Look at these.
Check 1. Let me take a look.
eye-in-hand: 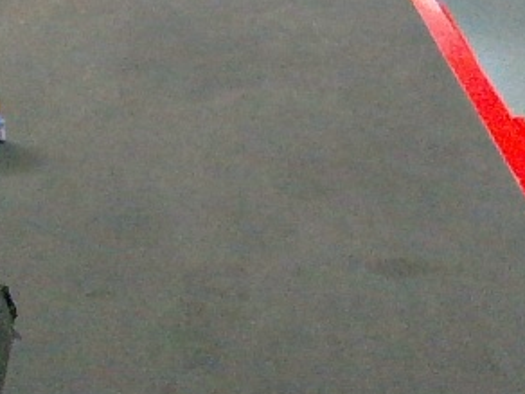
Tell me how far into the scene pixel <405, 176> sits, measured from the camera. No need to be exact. Approximately 21 inches.
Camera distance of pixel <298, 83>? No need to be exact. Approximately 26 inches.
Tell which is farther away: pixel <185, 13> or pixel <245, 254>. Pixel <185, 13>.
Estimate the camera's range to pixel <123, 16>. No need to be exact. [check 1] Approximately 31 inches.
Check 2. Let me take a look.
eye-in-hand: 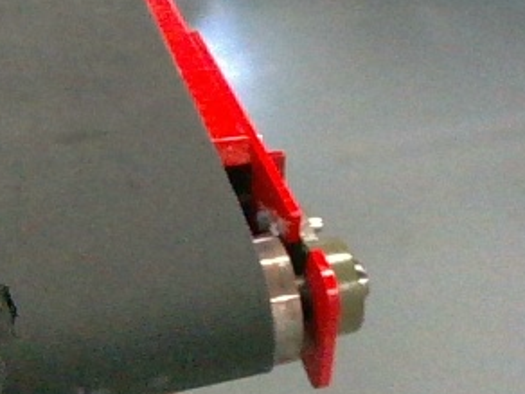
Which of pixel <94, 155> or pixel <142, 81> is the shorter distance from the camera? Pixel <94, 155>.
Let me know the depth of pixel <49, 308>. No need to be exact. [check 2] Approximately 16 inches.
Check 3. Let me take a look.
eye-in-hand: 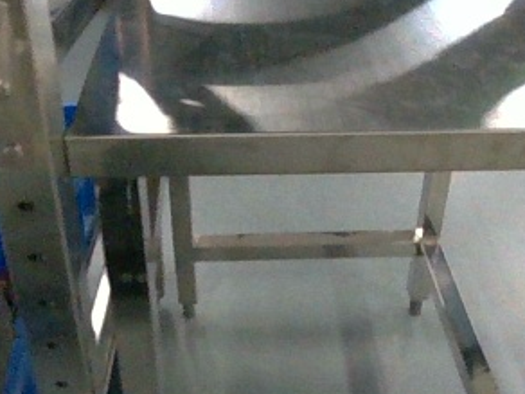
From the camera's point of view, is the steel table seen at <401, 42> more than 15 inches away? Yep.
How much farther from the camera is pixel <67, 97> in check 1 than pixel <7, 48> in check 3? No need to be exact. 7 inches.
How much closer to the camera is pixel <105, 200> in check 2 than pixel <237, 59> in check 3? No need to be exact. 7 inches.
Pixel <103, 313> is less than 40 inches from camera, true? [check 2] Yep.
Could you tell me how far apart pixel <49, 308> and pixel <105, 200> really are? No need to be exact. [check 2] Approximately 4 inches.
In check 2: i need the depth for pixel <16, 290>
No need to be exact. Approximately 17 inches.
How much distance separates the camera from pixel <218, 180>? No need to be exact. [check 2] Approximately 20 inches.
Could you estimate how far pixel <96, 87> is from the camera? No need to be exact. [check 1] Approximately 25 inches.
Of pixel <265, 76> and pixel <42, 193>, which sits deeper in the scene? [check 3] Pixel <265, 76>.
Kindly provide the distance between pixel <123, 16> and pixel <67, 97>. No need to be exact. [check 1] Approximately 8 inches.
